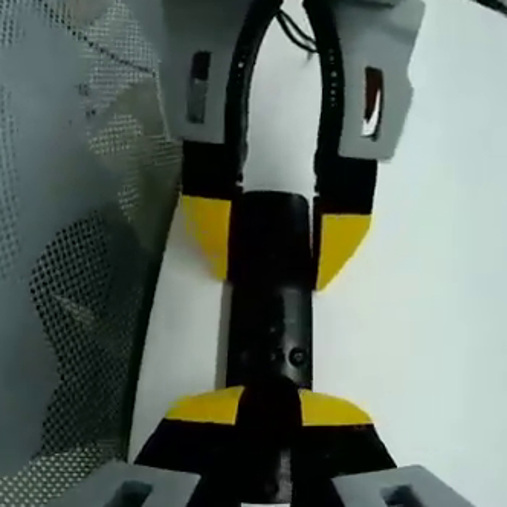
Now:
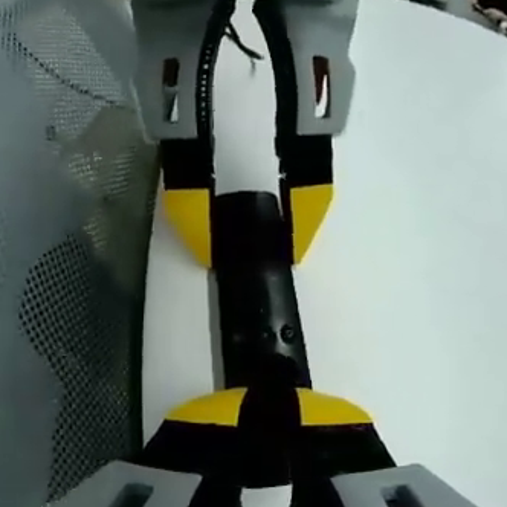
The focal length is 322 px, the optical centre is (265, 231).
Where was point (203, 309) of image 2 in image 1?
[212, 322]
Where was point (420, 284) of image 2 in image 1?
[441, 329]
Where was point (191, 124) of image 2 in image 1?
[218, 128]
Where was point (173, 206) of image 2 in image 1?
[190, 214]
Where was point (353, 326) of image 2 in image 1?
[362, 364]
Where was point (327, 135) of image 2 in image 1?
[373, 160]
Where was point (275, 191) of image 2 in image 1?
[309, 203]
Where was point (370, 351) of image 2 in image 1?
[373, 393]
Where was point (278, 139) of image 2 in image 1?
[318, 156]
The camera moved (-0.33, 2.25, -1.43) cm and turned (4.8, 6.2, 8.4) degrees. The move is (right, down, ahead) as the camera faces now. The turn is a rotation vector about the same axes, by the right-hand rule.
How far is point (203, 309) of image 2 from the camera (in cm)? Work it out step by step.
Match in image 1: (212, 322)
Lens distortion: small
Without the rotation = (212, 322) rotated by (-4.8, -6.2, -8.4) degrees = (190, 364)
Shift in y = 364 - 309 = 55 px
Pixels from centre = 364 - 231 = 133 px
Depth = (focal length × move down - pixels from centre × move ahead) / shift = (322 × 2.25 - 133 × (-1.43)) / 55 = (724.5 - (-190.19)) / 55 = 914.69 / 55 = 16.6 cm
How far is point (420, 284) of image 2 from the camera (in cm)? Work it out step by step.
Match in image 1: (441, 329)
Lens distortion: too large to triangulate
Estimated depth ≈ 17.6 cm
